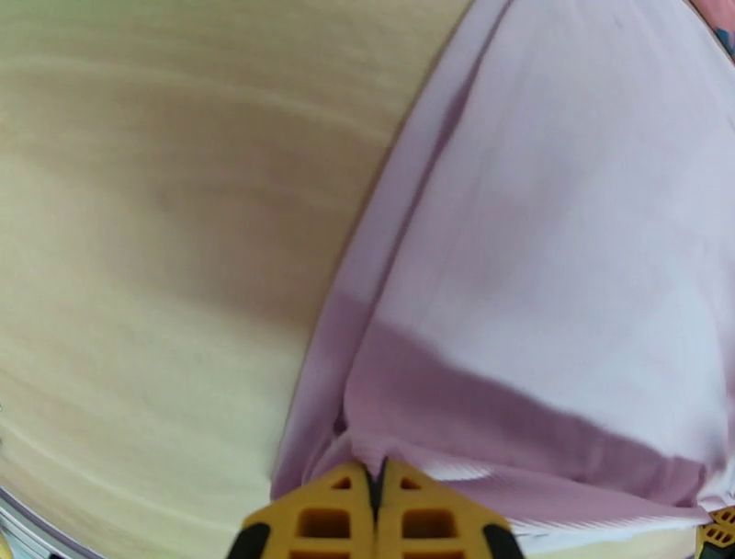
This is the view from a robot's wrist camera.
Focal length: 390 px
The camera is 0.123m above the table.
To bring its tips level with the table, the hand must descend 0.047m.
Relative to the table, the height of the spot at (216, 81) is 0.000m.
